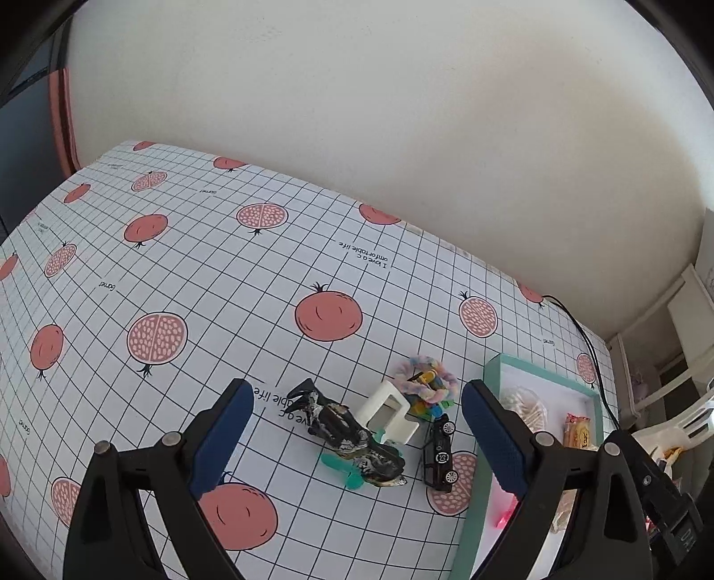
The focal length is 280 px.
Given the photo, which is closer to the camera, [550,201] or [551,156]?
[551,156]

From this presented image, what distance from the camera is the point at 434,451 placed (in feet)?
0.662

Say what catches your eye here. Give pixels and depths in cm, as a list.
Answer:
- grid-and-pomegranate tablecloth (201, 276): 27.2 cm

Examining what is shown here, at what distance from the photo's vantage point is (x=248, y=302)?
10.66 inches

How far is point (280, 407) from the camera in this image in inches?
8.65

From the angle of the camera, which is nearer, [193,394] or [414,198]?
[193,394]

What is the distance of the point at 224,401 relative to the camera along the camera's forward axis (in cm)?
8.5

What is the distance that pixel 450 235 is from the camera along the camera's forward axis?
1.592ft

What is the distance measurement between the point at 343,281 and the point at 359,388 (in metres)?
0.127

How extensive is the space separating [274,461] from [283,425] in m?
0.033

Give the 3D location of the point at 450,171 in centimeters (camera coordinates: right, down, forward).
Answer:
(15.8, -22.8, 39.9)

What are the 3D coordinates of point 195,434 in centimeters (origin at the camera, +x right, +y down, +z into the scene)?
(-4.9, 3.9, 6.7)

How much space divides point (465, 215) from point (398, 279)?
221 millimetres

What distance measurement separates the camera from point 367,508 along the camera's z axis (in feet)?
0.605

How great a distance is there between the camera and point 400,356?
27.9 cm

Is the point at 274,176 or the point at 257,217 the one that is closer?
the point at 257,217

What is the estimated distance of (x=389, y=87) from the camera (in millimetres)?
326

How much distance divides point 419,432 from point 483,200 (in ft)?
1.270
